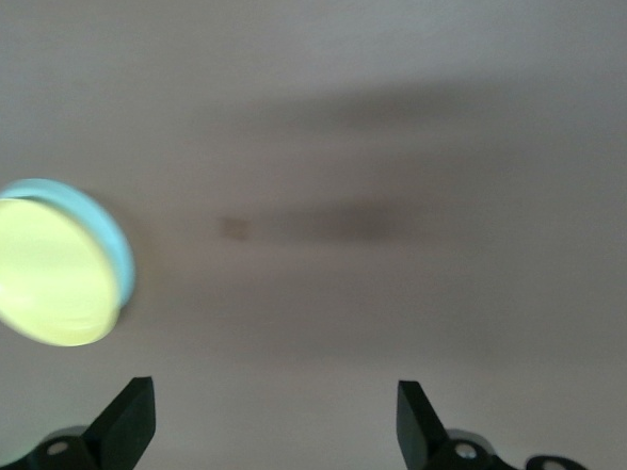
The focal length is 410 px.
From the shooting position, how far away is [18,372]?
0.569 meters

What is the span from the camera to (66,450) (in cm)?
10.2

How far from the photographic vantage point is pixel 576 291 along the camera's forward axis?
1.238ft

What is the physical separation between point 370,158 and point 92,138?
0.275 m

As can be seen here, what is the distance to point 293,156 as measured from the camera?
0.376m

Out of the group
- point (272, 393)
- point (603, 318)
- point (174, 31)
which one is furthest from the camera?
point (272, 393)

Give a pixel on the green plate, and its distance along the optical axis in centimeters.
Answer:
(110,228), 43.6 centimeters

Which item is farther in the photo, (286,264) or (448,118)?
(286,264)

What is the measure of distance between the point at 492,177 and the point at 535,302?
5.17 inches

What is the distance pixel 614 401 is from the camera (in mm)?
416

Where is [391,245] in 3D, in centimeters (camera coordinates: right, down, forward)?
(7.4, 1.0, 39.3)

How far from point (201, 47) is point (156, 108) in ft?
0.236

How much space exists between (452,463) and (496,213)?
11.92 inches

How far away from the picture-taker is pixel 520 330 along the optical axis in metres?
0.403

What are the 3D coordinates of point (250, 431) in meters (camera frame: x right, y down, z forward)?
(-0.083, 0.255, 0.530)

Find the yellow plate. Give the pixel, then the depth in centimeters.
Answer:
(37, 274), 45.1 centimeters

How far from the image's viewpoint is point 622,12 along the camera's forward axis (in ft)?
0.962

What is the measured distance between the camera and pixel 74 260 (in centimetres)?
43.5
